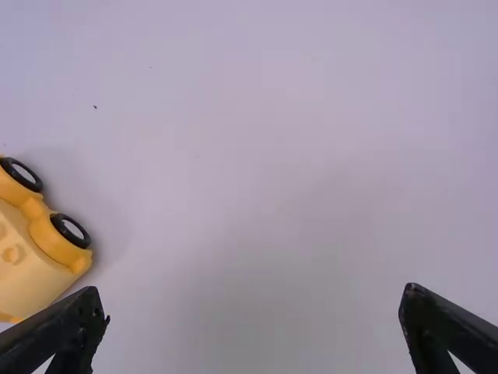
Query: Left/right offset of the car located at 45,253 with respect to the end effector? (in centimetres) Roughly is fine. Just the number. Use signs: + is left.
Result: 11
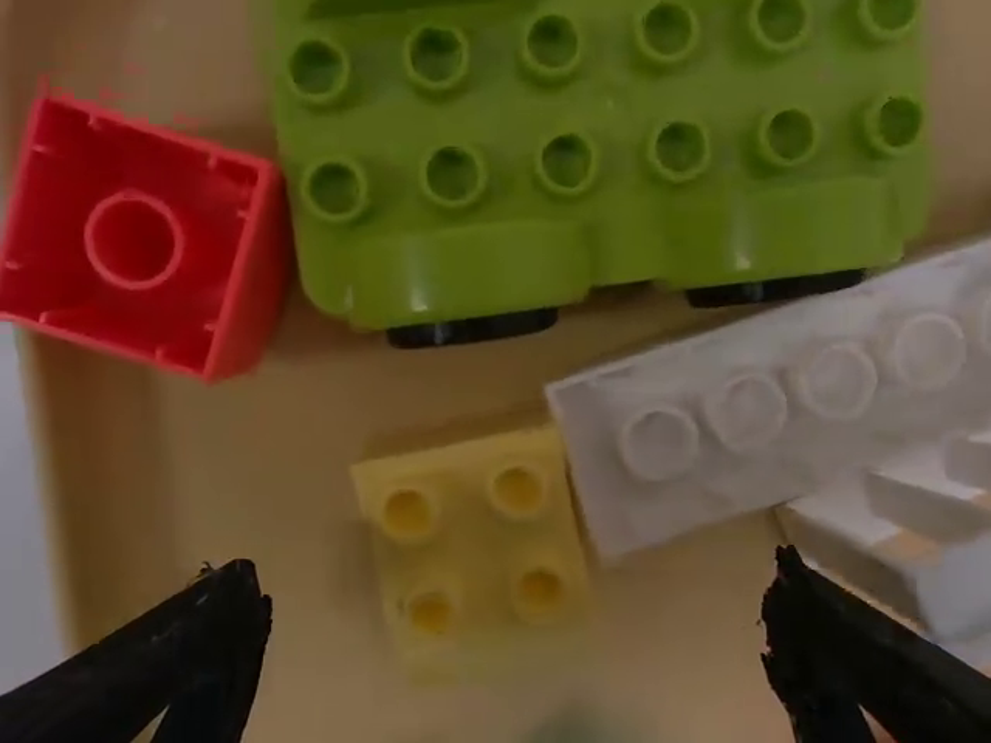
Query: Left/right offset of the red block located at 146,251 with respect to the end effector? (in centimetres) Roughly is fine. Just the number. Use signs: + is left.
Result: 6
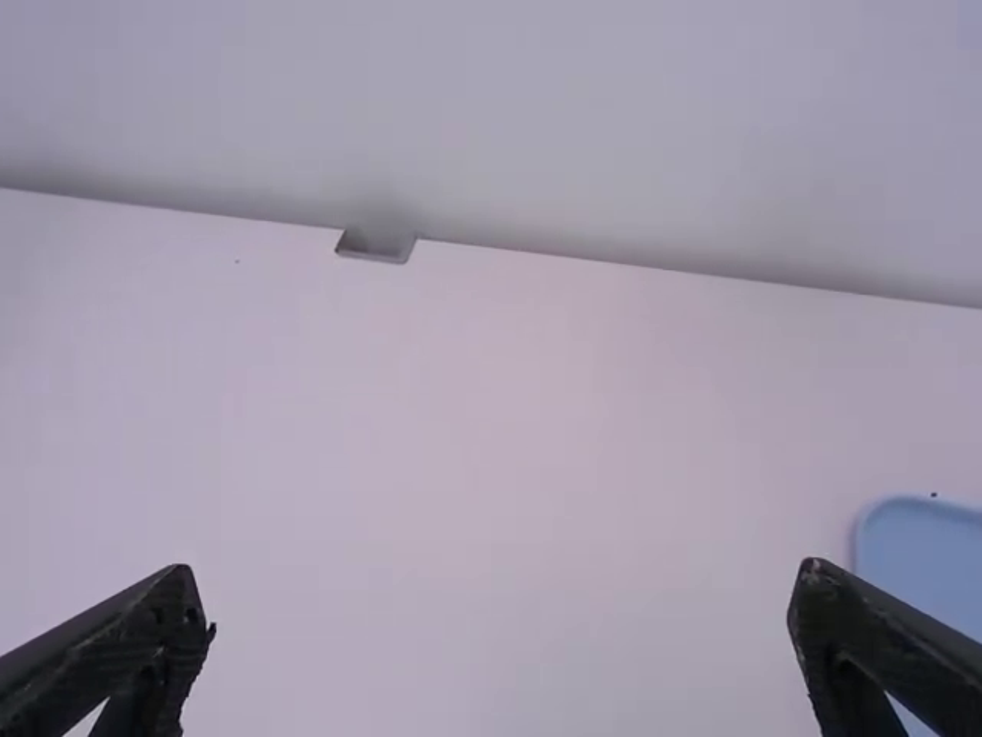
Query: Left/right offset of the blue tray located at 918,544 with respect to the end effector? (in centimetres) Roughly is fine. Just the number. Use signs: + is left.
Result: -24
